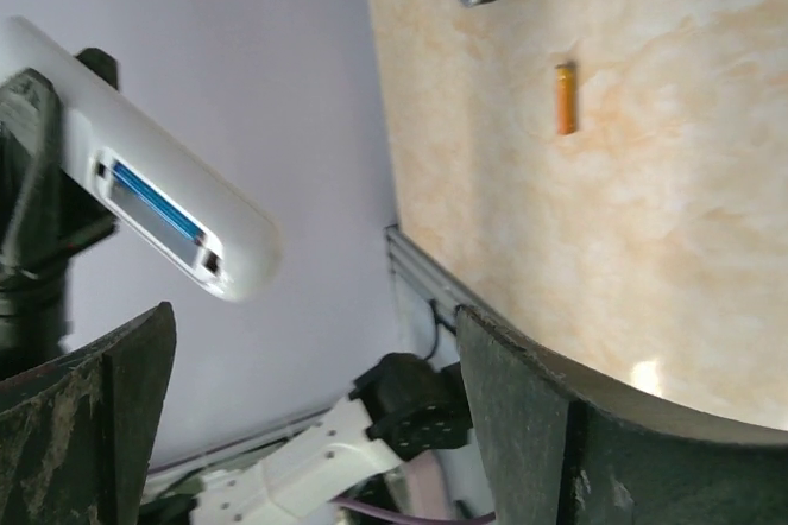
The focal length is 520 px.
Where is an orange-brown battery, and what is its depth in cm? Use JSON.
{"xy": [565, 70], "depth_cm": 31.6}
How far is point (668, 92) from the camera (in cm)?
25.9
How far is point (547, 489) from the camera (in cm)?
9.0
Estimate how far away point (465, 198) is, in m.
0.502
